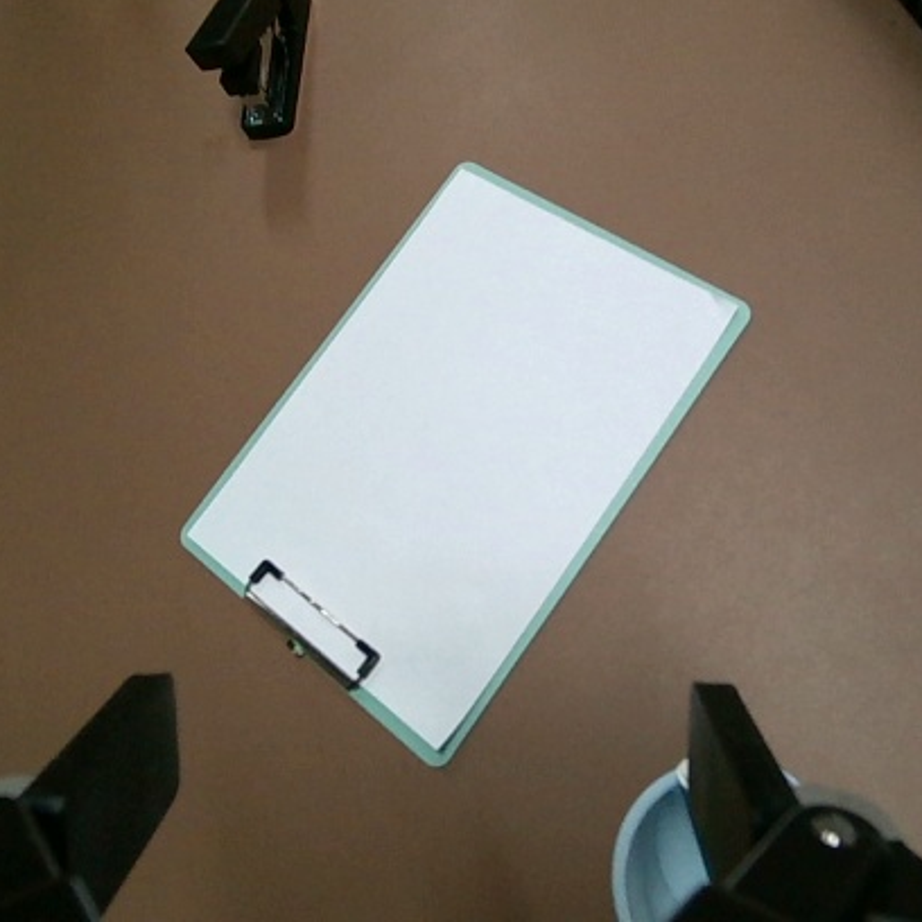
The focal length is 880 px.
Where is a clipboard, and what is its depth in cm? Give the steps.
Location: (419, 498)
Opposite edges: (308, 656), (600, 232)
Apparent size = sqrt((600 - 308)^2 + (656 - 232)^2) = 515 px
Physical size: about 30.5 cm
Distance = focal length * physical size / apparent size = 880 * 30.5 / 515 = 52.1 cm
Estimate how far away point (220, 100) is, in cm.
67.2
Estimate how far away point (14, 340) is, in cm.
64.4
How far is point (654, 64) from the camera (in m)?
0.58
